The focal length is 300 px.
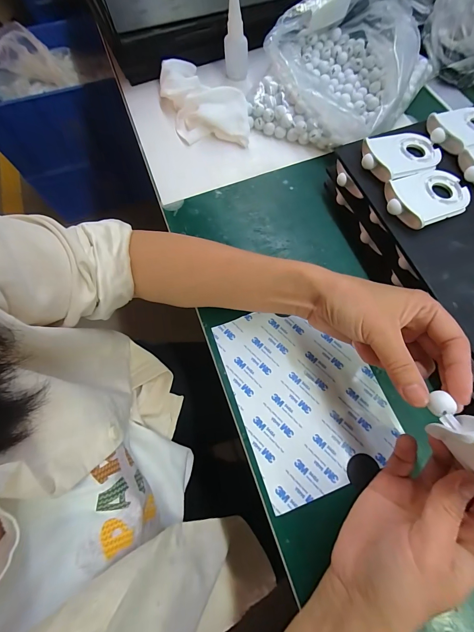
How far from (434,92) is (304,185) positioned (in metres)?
0.321

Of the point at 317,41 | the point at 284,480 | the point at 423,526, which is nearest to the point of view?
the point at 423,526

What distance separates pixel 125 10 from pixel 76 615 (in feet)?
2.150

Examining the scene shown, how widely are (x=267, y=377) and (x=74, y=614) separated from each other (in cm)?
20.1

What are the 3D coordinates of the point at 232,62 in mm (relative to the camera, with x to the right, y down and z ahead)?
(-6, -412, 440)

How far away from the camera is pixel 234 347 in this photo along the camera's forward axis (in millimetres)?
312

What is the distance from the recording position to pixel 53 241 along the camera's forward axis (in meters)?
0.237

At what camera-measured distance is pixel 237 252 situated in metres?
0.275

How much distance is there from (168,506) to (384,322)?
0.338 metres

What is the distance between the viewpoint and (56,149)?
974 millimetres

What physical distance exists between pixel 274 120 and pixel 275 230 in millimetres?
172

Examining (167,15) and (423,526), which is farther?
(167,15)

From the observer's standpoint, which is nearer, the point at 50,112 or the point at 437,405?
the point at 437,405

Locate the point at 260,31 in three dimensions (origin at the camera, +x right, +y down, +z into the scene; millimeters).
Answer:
(40, -469, 439)

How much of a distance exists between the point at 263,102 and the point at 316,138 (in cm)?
9.1

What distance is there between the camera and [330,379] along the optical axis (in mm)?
300

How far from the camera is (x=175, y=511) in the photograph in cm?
38.7

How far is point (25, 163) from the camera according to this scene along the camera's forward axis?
997 mm

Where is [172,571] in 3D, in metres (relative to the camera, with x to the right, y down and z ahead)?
(-0.066, 0.262, 0.336)

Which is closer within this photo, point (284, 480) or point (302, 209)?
point (284, 480)

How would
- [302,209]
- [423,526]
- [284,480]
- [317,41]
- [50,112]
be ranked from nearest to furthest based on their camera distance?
1. [423,526]
2. [284,480]
3. [302,209]
4. [317,41]
5. [50,112]

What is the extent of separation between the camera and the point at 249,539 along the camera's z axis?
452 mm

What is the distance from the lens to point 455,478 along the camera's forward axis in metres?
0.197
